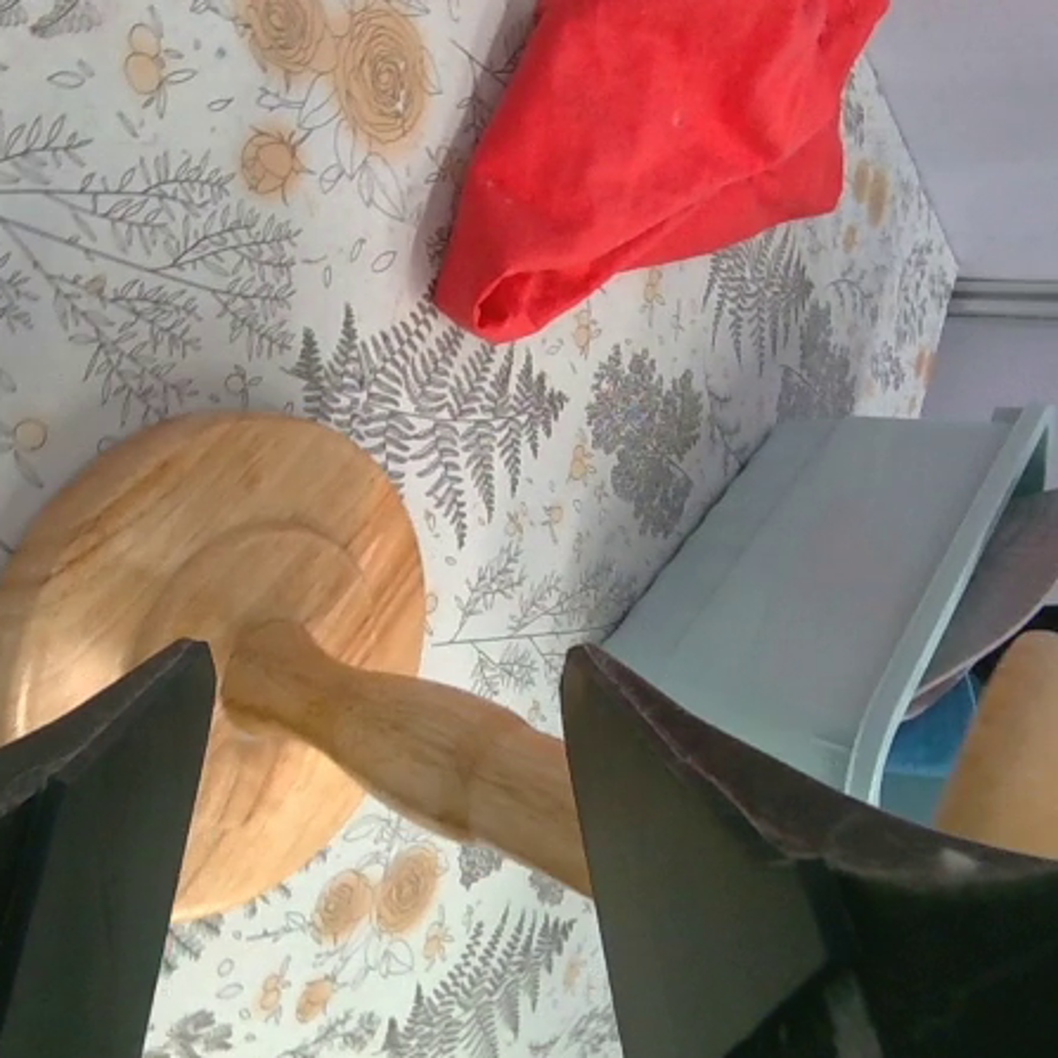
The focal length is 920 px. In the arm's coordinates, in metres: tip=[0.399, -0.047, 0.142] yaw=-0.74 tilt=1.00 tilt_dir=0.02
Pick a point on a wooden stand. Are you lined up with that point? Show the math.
Wooden stand: pixel (249, 536)
Where the gripper would land, going straight down: (3, 521)
Offset right in the image ≈ 0.058 m
Offset up in the image ≈ -0.010 m
Image right, in the arm's axes = (cos(yaw), sin(yaw)) = (cos(-0.74), sin(-0.74)) = (0.738, -0.674)
Image up, in the arm's axes = (-sin(yaw), cos(yaw)) = (0.674, 0.738)
Move = offset right × image right + offset up × image up = 0.058 × (0.738, -0.674) + (-0.010) × (0.674, 0.738) = (0.036, -0.046) m
Goal = tip + move = (0.399, -0.047) + (0.036, -0.046) = (0.435, -0.093) m
Distance to move = √(0.036² + (-0.046)²) = 0.058 m
Lined up (within 0.02 m)? 0.058 ≥ 0.02, so no
